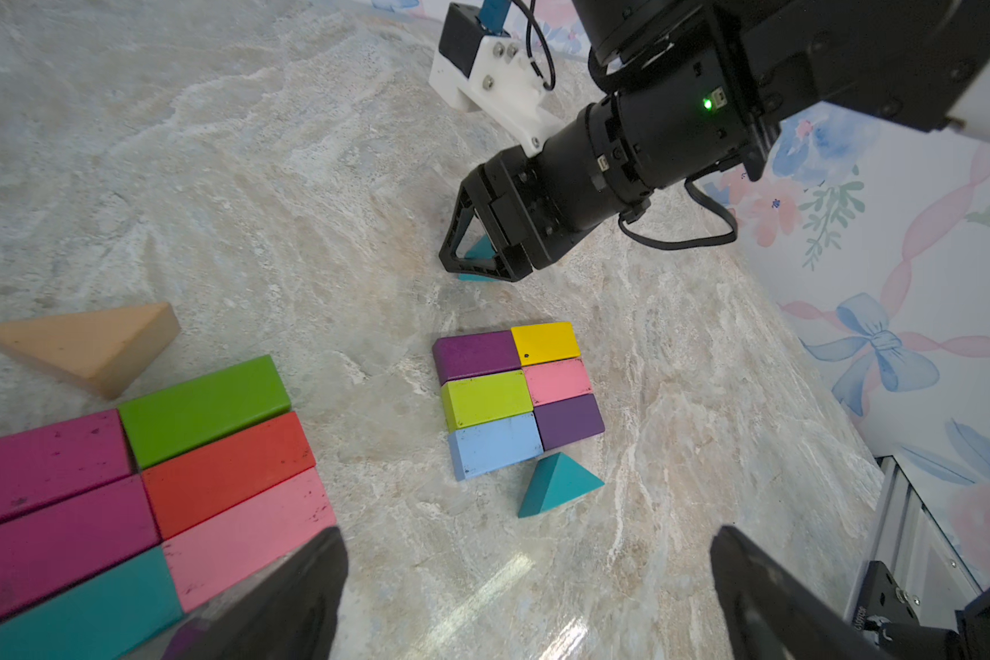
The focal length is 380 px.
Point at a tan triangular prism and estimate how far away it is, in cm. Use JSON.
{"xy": [94, 345], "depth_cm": 16.1}
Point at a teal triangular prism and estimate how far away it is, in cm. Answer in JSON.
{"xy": [555, 486], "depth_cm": 24.4}
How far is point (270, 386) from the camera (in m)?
0.20
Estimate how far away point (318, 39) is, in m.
0.33
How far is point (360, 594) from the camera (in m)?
0.20
